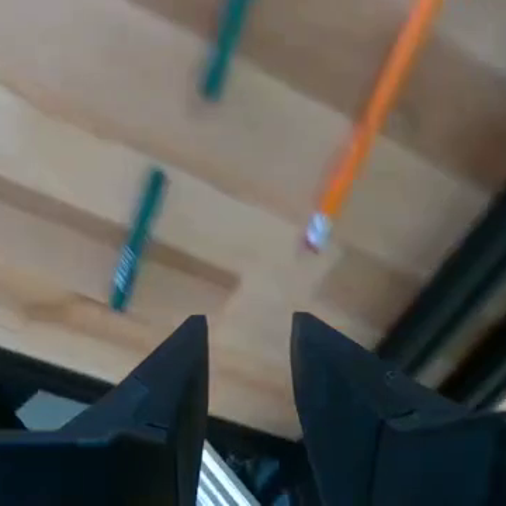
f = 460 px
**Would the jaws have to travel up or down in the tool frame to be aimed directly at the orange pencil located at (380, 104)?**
Up.

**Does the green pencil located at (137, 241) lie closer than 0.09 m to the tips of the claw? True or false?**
False.

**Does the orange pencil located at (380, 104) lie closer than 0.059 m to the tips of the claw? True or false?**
False.

